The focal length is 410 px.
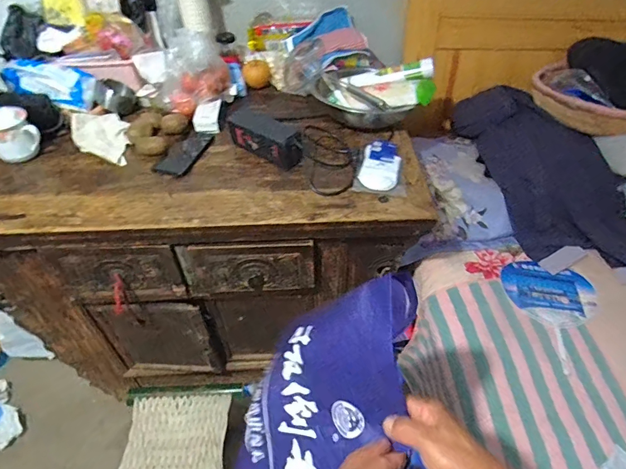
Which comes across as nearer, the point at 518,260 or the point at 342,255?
the point at 342,255

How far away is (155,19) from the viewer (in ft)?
3.63

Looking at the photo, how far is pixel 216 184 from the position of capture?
0.84 metres

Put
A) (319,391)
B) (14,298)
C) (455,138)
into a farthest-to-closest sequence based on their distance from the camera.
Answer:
(455,138), (14,298), (319,391)

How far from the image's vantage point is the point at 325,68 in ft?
3.31

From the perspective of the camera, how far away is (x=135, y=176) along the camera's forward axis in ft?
2.81

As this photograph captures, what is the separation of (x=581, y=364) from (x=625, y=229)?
1.489 ft

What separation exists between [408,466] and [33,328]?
97.9 cm

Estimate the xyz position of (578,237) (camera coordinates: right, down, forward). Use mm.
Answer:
(699, 8, 1030)

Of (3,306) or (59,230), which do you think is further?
(3,306)

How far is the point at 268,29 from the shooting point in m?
1.10

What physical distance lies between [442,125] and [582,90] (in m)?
0.36

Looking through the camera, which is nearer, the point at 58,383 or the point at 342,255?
the point at 342,255

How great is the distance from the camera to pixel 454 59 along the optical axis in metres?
1.16

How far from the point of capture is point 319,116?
101.6 cm

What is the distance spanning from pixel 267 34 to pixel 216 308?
0.74 m

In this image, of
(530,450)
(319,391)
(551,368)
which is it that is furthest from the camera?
(551,368)

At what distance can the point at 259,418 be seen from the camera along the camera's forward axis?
51.0 cm

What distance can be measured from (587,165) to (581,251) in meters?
0.22

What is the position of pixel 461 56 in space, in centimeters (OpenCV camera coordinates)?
(43.1, -51.7, 115.5)

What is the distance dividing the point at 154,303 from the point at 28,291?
0.850 ft

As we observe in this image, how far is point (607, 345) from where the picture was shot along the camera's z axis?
0.85m

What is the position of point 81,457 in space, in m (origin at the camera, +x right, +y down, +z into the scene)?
(-0.675, 0.650, 1.219)
